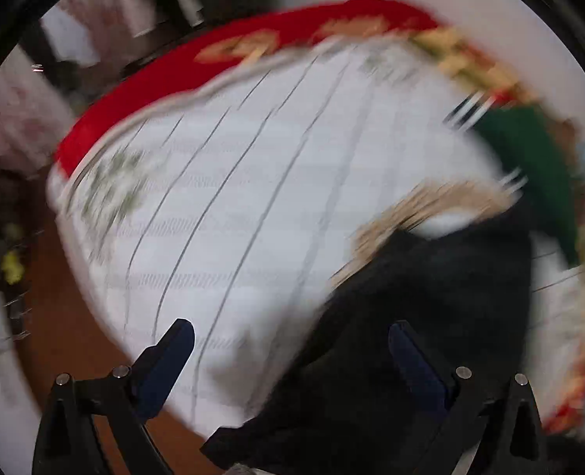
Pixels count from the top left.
[INFO] point column 296, row 294 range from camera: 0.20 m.
[INFO] point column 404, row 137 depth: 0.27 m.
[INFO] point column 396, row 246 distance from lens: 0.21 m.
[INFO] point column 180, row 157 depth value: 0.24 m.
